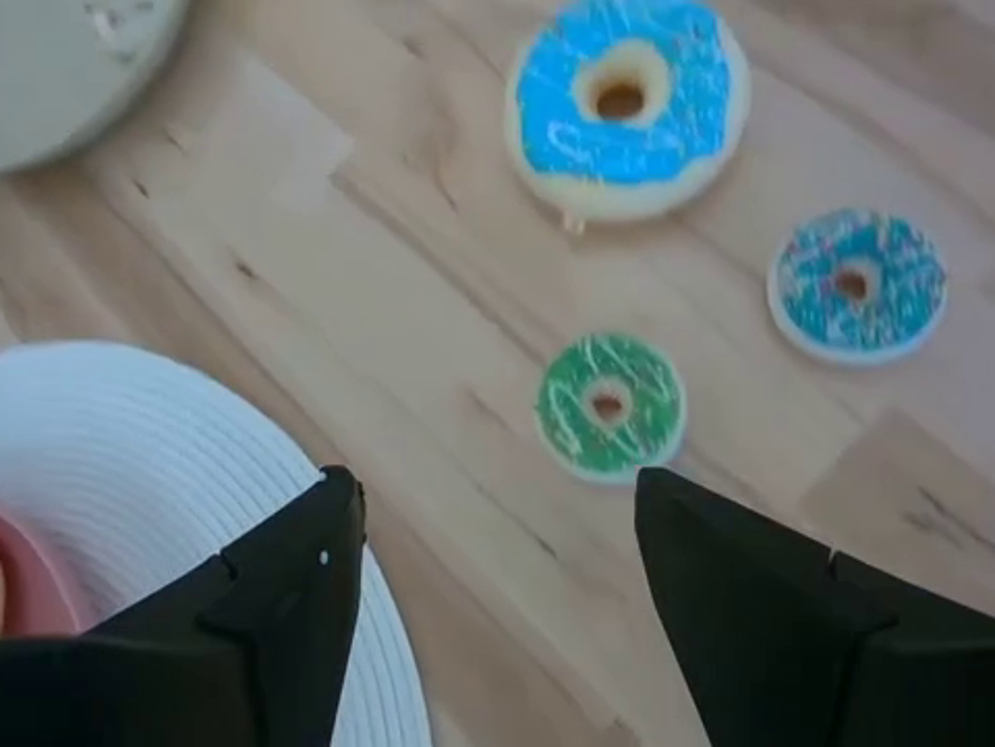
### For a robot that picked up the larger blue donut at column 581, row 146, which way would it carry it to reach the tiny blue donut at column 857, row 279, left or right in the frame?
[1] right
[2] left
1

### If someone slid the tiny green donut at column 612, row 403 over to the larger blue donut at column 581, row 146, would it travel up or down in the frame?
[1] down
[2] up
2

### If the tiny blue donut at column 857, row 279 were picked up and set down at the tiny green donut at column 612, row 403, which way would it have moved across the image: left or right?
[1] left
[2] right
1

